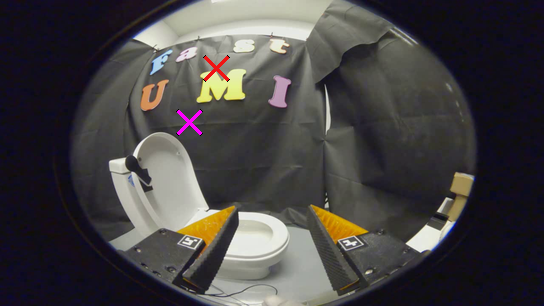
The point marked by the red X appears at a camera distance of 0.82 metres.
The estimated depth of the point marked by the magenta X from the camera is 0.89 metres.
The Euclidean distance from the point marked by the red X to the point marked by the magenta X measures 0.57 metres.
